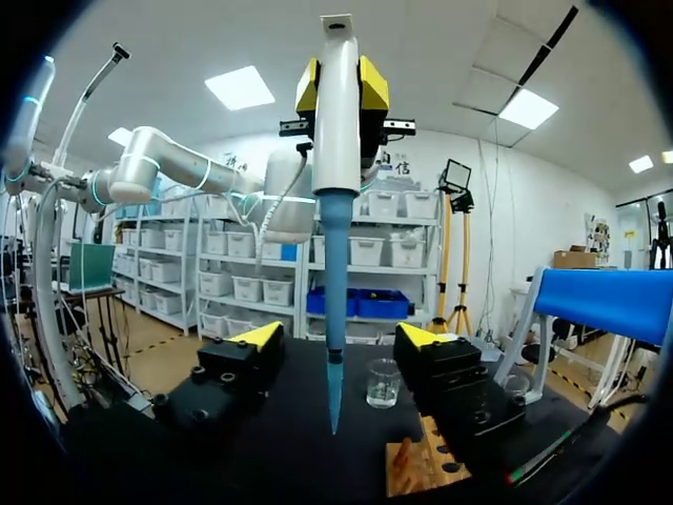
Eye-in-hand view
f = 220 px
I need the actual distance from the point at (196, 185) to the point at (430, 147), not the on-screen one.
Answer: 2.57 meters
Between the point at (430, 147) and the point at (250, 282), what's closest to the camera?
Answer: the point at (250, 282)
How far does the point at (269, 407) sit from the point at (218, 329)?
Answer: 2.04 meters
How far is the point at (269, 407) from where the picture was taken?
Answer: 0.30 meters
Depth reading at the point at (196, 185)?
Answer: 0.50 meters
quick q: the point at (218, 329) under 2.7 meters from the cam?
Answer: yes
Please tell me the depth of the point at (383, 185) as seen from the camera.
Answer: 2.37 meters
